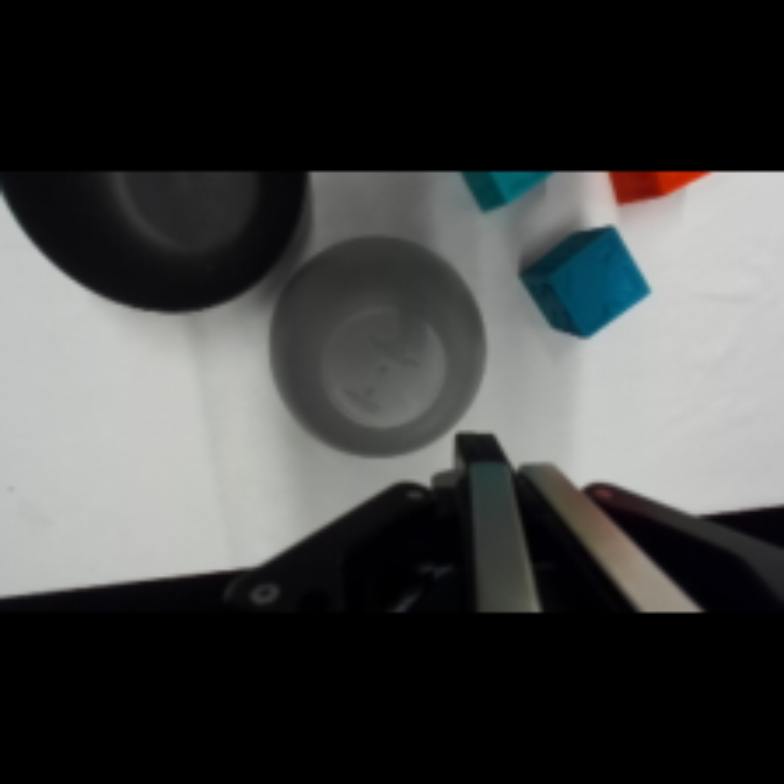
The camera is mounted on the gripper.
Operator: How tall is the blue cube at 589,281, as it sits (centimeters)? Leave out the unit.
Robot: 5.1
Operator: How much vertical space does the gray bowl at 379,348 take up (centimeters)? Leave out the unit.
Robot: 6.3
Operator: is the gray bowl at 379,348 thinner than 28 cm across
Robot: yes
